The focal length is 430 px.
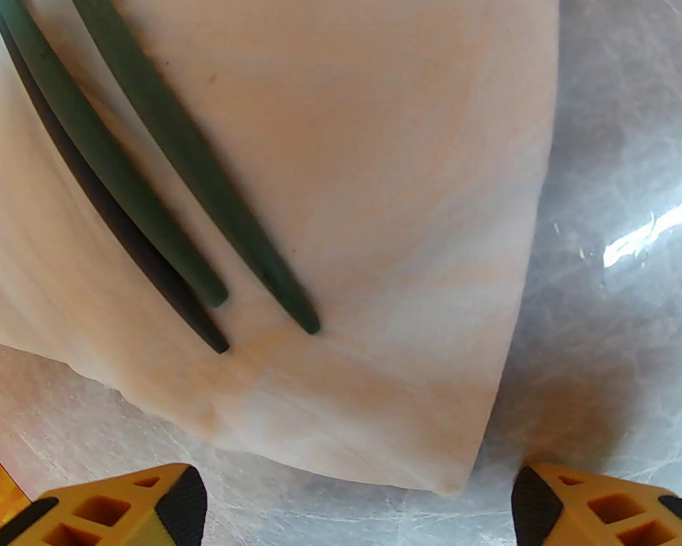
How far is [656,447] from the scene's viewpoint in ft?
0.24

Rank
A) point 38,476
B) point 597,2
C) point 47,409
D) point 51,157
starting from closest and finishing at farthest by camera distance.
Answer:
point 597,2 → point 51,157 → point 47,409 → point 38,476

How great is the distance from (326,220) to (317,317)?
0.02 m

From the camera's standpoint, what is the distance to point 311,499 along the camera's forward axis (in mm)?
115

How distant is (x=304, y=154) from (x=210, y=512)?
0.460ft

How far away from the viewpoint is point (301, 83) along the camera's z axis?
0.07 m

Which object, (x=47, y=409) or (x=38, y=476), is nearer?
(x=47, y=409)

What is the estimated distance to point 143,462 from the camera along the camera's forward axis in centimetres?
14.4

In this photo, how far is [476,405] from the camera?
84mm

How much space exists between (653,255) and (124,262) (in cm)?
11.5

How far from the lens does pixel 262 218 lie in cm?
8.0

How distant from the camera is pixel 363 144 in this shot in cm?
6.9

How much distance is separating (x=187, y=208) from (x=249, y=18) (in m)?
0.04

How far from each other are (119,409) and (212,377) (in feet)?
0.19

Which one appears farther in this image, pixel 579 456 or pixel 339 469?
pixel 339 469

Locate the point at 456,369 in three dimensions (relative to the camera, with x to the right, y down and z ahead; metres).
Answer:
(0.023, 0.019, 0.081)

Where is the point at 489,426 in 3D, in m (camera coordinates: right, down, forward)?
(0.032, 0.033, 0.085)

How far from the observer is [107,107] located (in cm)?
8.1

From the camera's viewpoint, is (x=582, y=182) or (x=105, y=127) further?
(x=105, y=127)

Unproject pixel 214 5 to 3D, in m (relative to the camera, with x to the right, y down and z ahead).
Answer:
(-0.024, -0.049, 0.066)

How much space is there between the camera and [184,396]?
0.366 feet

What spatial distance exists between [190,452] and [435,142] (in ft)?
0.39

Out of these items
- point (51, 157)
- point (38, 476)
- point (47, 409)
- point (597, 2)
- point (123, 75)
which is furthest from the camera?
point (38, 476)
